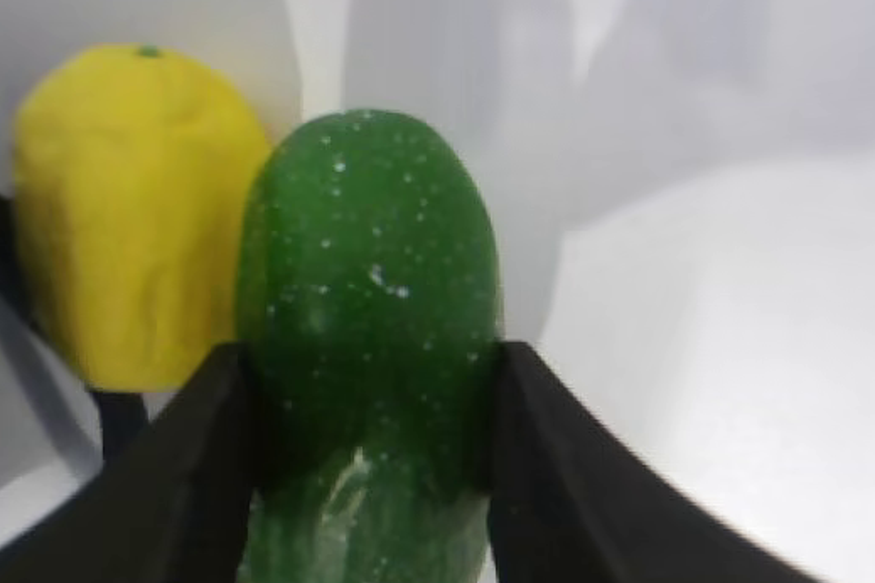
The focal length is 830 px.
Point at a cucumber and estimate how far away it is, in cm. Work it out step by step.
Pixel: (366, 299)
Endpoints: (259, 385), (487, 391)
Size in the image = √((487 - 259)² + (391 - 385)²) = 228 px
True size ≈ 3.0 cm
Distance = focal length · true size / size in the image = 830 · 3.0 / 228 = 10.9 cm
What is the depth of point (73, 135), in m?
0.13
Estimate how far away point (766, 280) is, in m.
0.12
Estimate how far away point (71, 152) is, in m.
0.12
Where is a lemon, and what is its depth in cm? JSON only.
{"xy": [139, 152], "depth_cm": 12.5}
